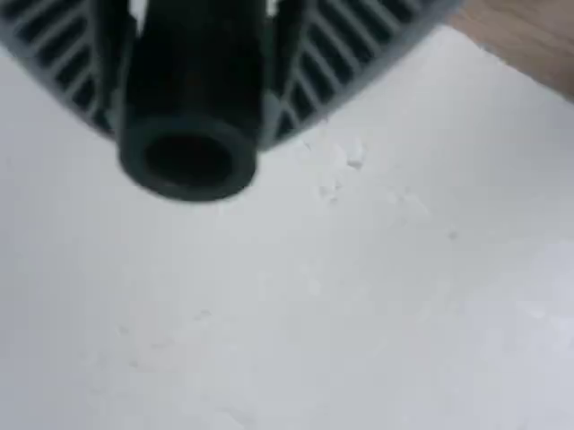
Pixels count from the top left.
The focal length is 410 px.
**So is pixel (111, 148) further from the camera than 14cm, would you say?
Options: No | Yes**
Yes

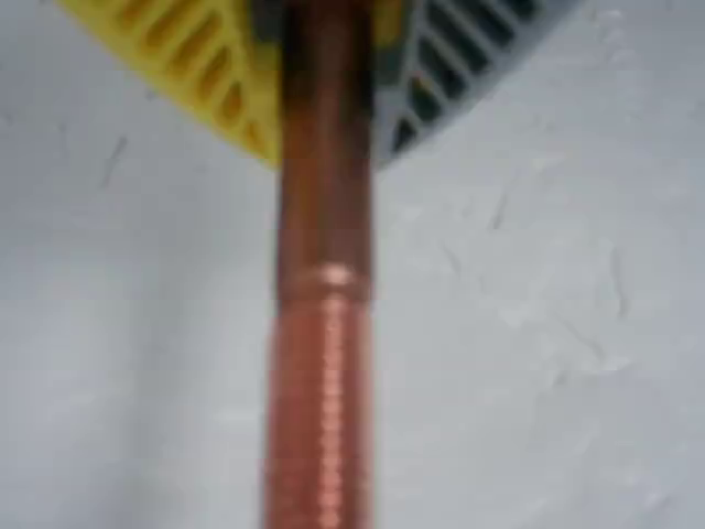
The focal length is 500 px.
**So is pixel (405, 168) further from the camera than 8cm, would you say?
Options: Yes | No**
Yes

